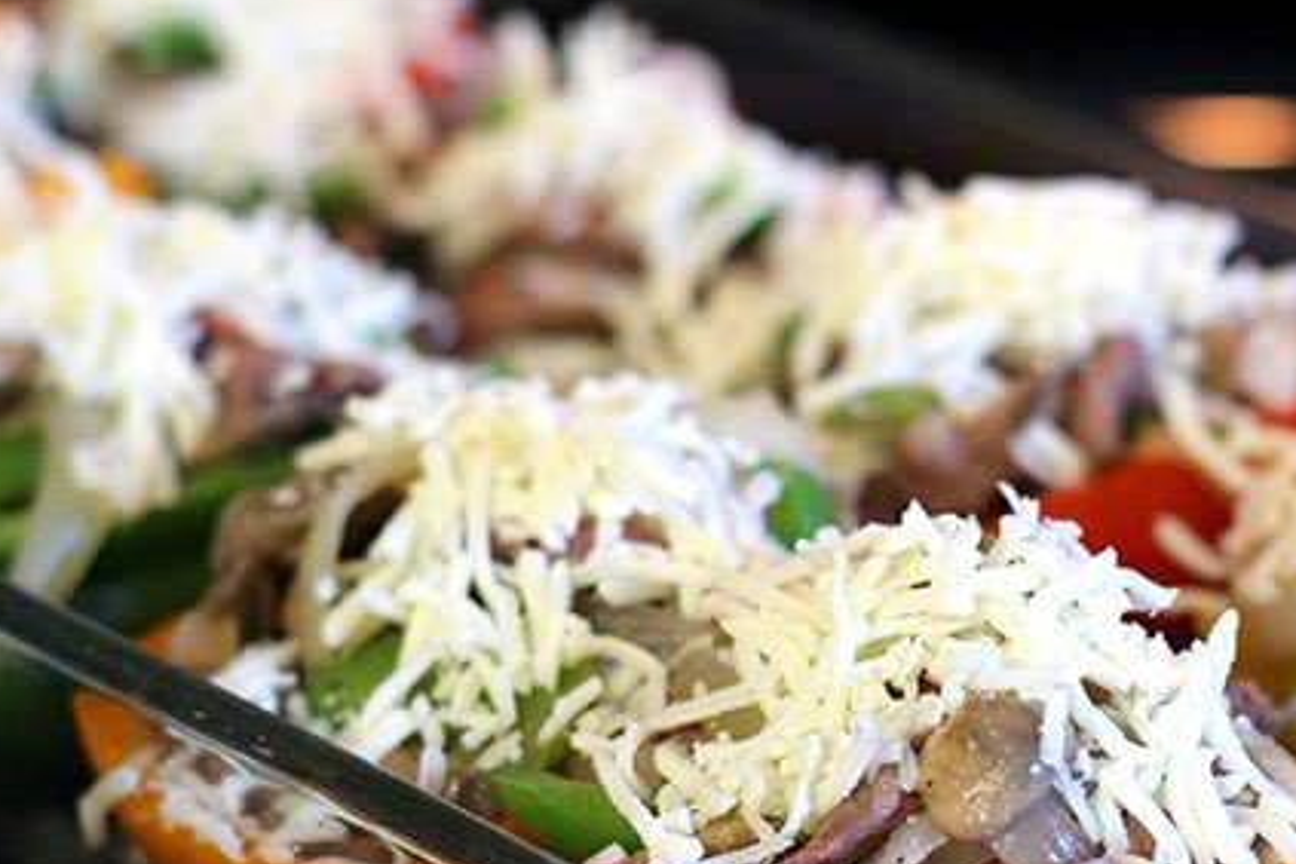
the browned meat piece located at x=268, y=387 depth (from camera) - 62 centimeters
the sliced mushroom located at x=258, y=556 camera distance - 57 centimeters
